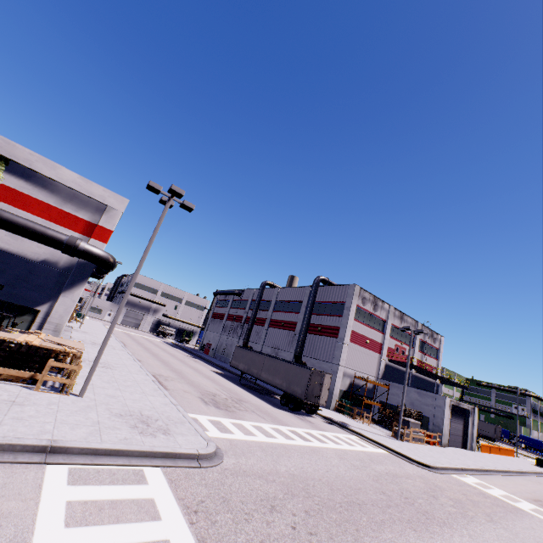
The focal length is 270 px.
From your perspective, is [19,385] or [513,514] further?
[513,514]

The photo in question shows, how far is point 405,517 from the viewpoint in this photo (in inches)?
387

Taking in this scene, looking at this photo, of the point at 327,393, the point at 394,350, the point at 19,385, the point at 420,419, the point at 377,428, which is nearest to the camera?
the point at 19,385

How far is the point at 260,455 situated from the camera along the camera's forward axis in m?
11.6

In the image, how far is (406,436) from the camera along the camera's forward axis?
80.8ft

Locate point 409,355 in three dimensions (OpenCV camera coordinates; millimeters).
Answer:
(13036, 7902, 25672)

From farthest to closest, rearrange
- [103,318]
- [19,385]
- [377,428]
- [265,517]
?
[103,318] → [377,428] → [19,385] → [265,517]

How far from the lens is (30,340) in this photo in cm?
1041

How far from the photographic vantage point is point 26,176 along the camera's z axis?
1606 cm

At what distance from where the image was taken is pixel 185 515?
6402 mm

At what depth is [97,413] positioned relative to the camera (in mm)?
10039

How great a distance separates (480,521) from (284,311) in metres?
32.9

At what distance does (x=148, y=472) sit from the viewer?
7.74 m

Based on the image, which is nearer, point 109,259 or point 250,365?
point 109,259

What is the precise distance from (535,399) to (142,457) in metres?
113

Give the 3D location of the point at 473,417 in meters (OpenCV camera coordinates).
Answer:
(24.26, 17.62, 32.69)

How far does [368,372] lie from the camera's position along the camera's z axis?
34.7m

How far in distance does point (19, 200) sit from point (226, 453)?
1787cm

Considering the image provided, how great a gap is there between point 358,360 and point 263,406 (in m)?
16.3

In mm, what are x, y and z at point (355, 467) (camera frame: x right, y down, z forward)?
(4206, 9885, 13664)

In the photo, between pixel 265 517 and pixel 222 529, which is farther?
pixel 265 517

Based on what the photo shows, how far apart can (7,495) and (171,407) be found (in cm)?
839

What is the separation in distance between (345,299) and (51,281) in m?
29.4
